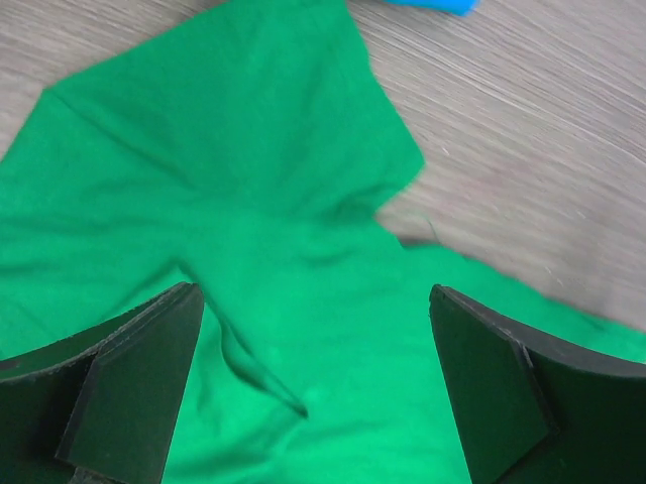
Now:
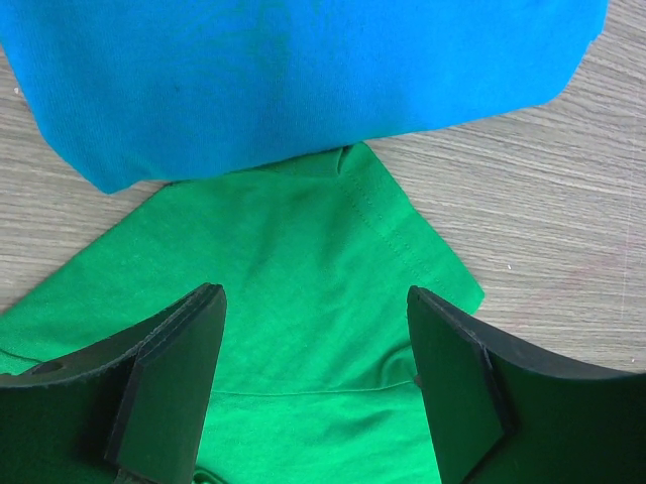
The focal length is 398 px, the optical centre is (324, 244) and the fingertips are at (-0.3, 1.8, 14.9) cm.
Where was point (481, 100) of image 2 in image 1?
out of view
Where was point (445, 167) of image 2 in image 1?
[398, 55]
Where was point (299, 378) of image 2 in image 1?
[264, 201]
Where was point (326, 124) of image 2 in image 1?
out of view
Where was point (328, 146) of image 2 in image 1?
out of view
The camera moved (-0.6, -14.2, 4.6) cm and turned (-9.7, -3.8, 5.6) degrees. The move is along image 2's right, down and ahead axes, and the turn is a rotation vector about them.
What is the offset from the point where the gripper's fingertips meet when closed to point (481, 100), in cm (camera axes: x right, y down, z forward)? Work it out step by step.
Match in image 1: out of view, so can't triangulate
Depth by eye: about 15.4 cm
Right of the camera = (x - centre x) * depth / focal length = (481 - 324) * 15.4 / 398 = 6.1 cm
Down from the camera = (y - centre y) * depth / focal length = (100 - 244) * 15.4 / 398 = -5.6 cm
From the fingertips = (right, down, depth) - fingertips = (6.1, -5.6, 15.4) - (-0.3, 1.8, 14.9) = (6.4, -7.4, 0.5) cm
Is that point where the fingertips would close? no
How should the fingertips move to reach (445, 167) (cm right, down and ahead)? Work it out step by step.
Match in image 1: (398, 55)
Lens distortion: small
With the camera's turn undone = (398, 55) rotated by (9.7, 3.8, -5.6) degrees = (410, -48)
Disparity in y = -48 - 167 = -215 px
Pixels from centre = -48 - 244 = -292 px
Depth = (focal length * move down - pixels from centre * move ahead) / disparity = (398 * (-14.2) - (-292) * 4.6) / (-215) = (-5651.6 - (-1343.2)) / (-215) = -4308.4 / (-215) = 20.0 cm
Right of the camera = (x - centre x) * depth / focal length = (445 - 324) * 20.0 / 398 = 6.1 cm
Down from the camera = (y - centre y) * depth / focal length = (167 - 244) * 20.0 / 398 = -3.9 cm
From the fingertips = (right, down, depth) - fingertips = (6.1, -3.9, 20.0) - (-0.3, 1.8, 14.9) = (6.4, -5.7, 5.1) cm
Is that point where the fingertips would close? no
